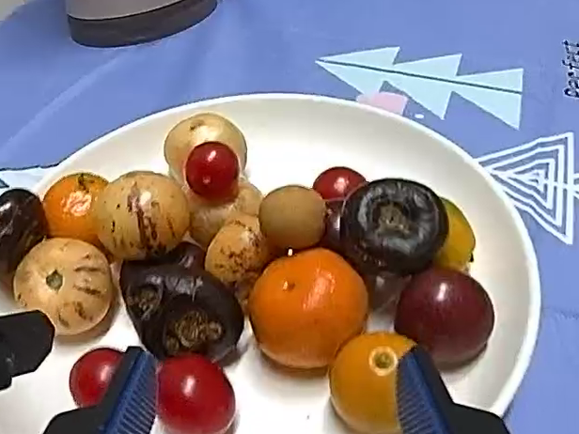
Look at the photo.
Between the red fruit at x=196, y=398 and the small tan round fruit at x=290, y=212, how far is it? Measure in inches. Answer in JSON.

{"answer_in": 3}

